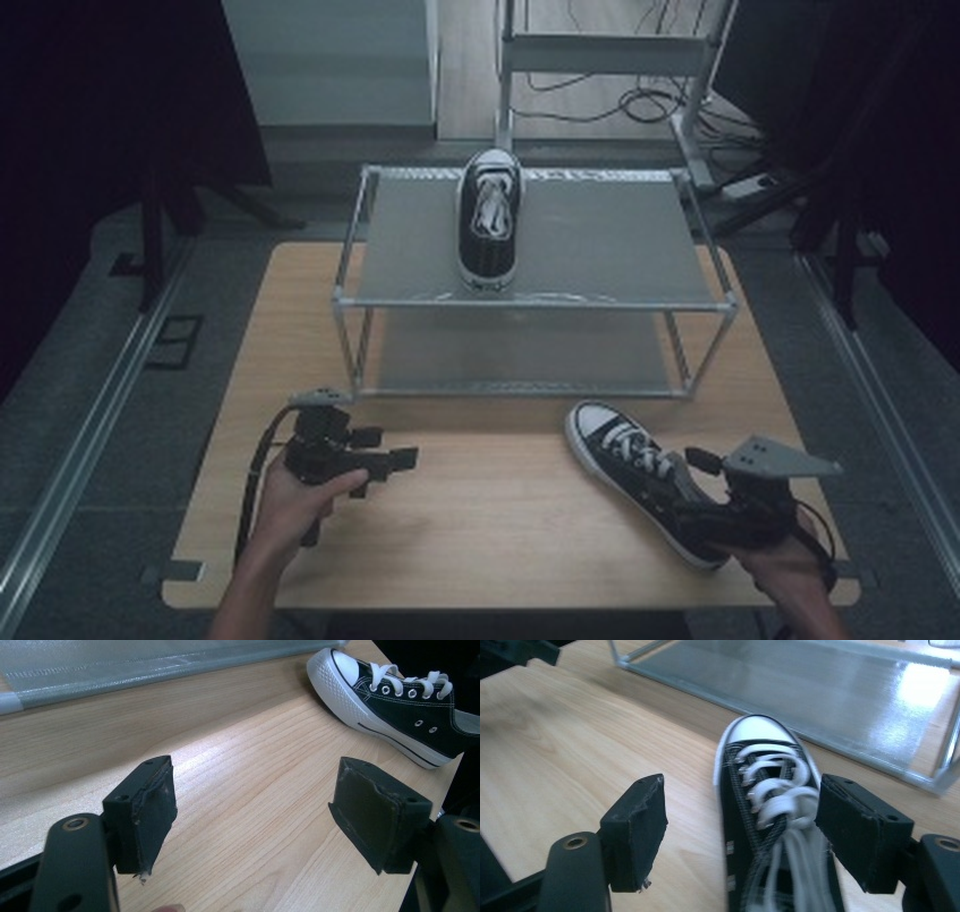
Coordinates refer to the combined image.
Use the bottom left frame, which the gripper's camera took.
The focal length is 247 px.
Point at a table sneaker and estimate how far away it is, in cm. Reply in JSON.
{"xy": [396, 703], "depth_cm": 28.5}
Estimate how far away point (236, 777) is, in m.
0.202
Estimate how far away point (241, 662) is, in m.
0.268
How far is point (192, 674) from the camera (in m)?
0.232
